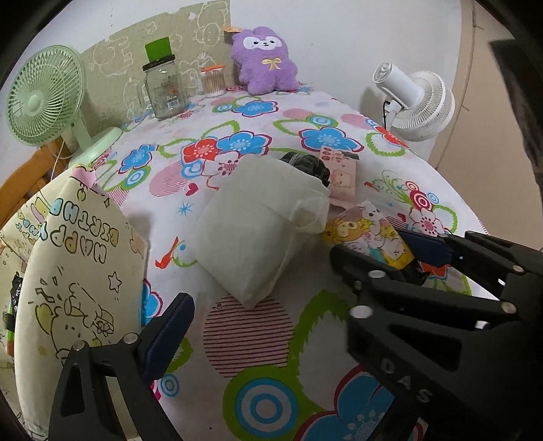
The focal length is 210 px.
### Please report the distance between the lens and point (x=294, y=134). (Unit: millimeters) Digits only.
253

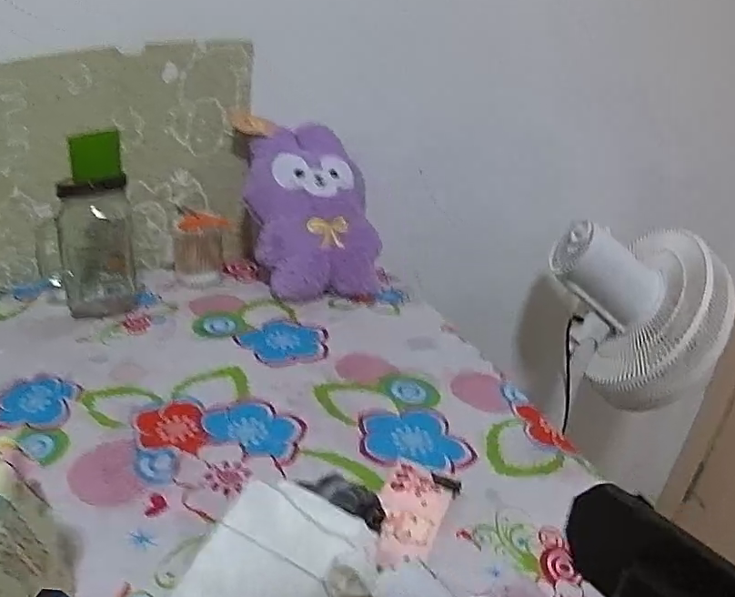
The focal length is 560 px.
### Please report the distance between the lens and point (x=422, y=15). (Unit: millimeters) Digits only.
675

